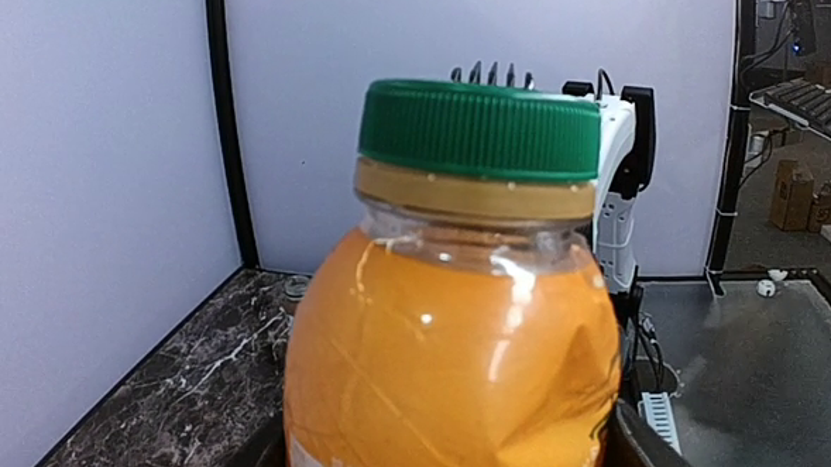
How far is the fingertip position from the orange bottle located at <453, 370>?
3.7 cm, roughly.

